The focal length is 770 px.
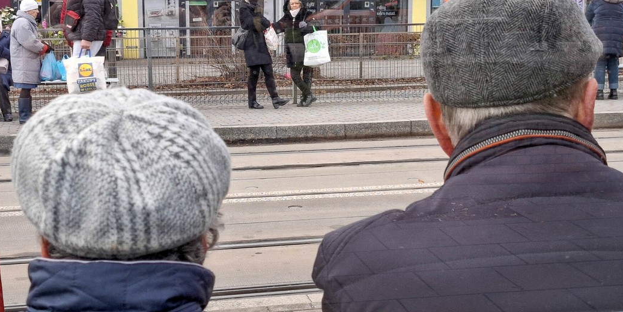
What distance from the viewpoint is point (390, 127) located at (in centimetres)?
671

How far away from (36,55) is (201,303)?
398 cm

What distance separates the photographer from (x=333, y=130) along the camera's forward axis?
7114 mm

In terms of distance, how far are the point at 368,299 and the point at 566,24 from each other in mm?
622

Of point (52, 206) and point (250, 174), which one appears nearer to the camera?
point (52, 206)

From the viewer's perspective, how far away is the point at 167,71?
3.97 m

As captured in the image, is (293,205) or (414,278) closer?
(414,278)

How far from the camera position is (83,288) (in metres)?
1.15

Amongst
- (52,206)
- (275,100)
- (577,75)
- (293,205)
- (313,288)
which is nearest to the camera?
(52,206)

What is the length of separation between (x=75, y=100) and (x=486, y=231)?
2.36 feet

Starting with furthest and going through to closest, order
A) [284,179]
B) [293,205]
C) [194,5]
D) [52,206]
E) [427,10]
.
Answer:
[194,5], [284,179], [293,205], [427,10], [52,206]

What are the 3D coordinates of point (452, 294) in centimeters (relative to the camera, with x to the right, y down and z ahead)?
(23, 23, 126)

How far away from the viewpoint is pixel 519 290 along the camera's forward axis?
4.08 feet

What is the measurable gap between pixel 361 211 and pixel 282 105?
4.64m

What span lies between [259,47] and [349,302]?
824 cm

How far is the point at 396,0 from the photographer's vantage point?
15.6ft

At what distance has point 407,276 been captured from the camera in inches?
50.9

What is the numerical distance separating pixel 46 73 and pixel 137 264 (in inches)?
93.5

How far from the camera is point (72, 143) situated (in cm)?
113

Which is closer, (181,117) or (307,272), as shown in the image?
(181,117)

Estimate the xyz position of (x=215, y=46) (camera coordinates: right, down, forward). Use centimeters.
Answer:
(-95, -109, 772)

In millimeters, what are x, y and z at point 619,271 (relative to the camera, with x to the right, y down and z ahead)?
(510, 191, 1275)

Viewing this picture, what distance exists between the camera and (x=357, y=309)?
1323mm
